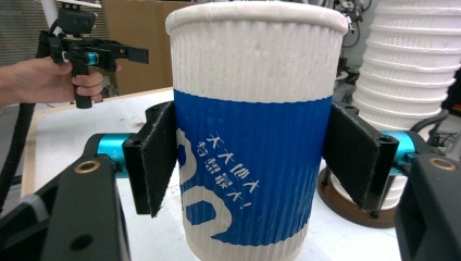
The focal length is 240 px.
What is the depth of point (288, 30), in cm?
6.4
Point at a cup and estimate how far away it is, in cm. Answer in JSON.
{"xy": [254, 49], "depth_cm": 6.4}
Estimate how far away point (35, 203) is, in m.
0.07
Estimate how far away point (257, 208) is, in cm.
8.2
